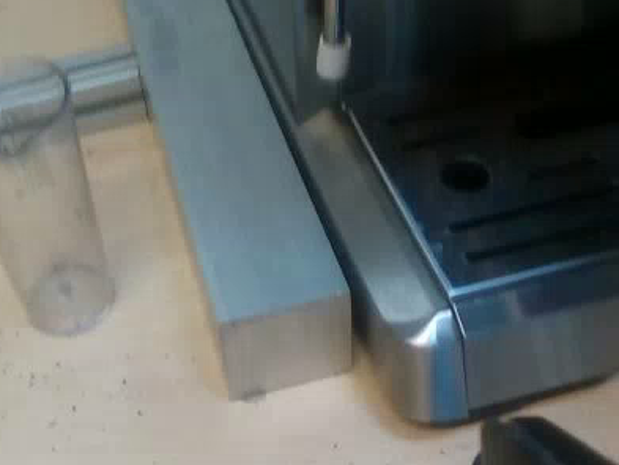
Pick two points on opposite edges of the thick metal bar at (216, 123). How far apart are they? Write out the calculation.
True size ≈ 5.0 cm
Edges: (162, 138), (271, 108)
Size in pixels = √((271 - 162)² + (138 - 108)²) = 113 px
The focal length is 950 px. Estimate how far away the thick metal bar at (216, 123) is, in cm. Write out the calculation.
Depth = focal length × true size / size in pixels = 950 × 5.0 / 113 = 42.0 cm
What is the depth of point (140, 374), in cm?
40.2
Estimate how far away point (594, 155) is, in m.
0.37
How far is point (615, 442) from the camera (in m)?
0.35
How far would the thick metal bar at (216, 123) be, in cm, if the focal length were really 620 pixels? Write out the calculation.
Depth = focal length × true size / size in pixels = 620 × 5.0 / 113 = 27.4 cm
